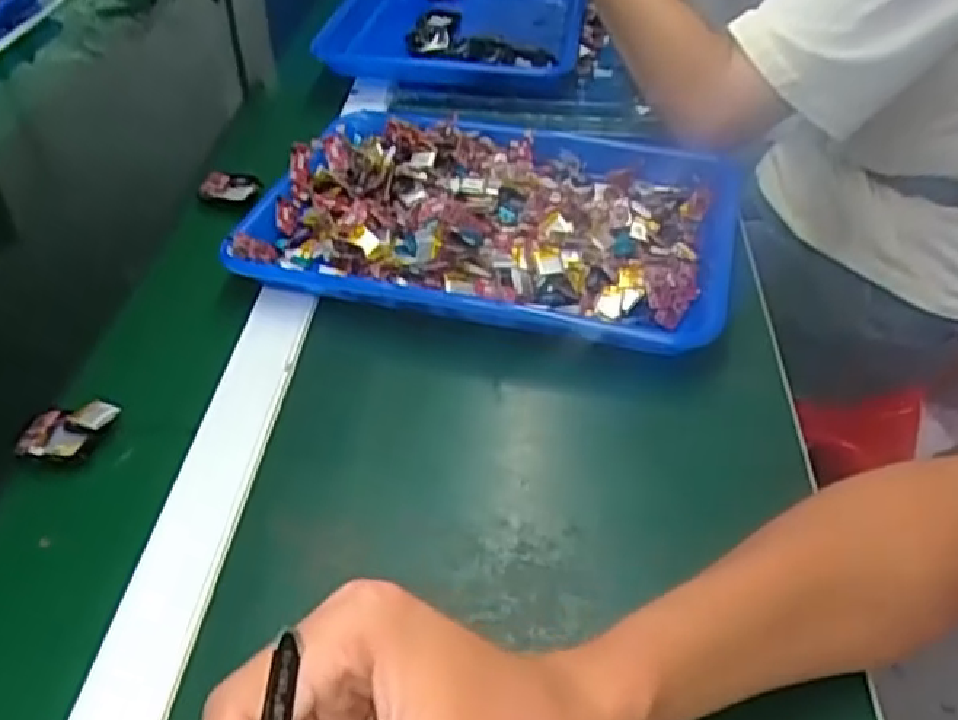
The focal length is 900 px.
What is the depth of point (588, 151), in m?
0.652
